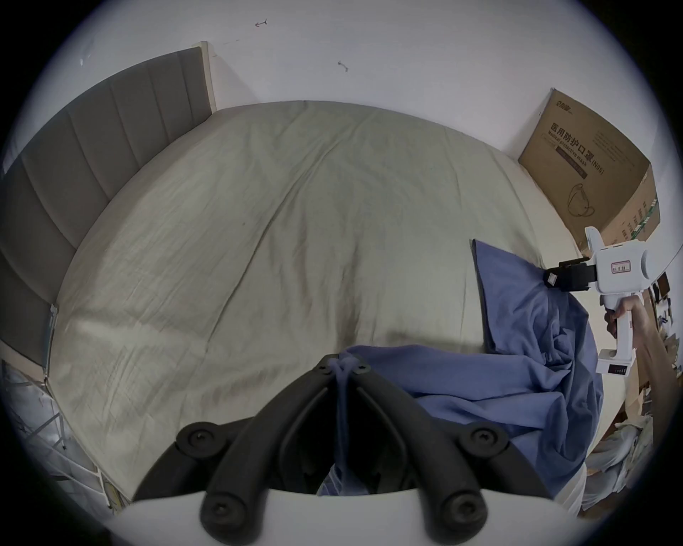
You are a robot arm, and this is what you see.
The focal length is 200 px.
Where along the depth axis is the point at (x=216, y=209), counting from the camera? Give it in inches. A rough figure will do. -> It's 10 inches away.
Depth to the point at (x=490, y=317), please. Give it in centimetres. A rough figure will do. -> It's 20 centimetres away.
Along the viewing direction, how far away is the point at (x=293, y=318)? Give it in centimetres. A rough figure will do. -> Roughly 19 centimetres from the viewpoint.
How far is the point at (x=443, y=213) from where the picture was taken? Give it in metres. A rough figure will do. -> The depth is 0.30 metres.
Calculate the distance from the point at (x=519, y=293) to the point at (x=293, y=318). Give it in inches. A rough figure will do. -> It comes to 12 inches.
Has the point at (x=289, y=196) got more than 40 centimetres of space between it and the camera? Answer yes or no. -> No
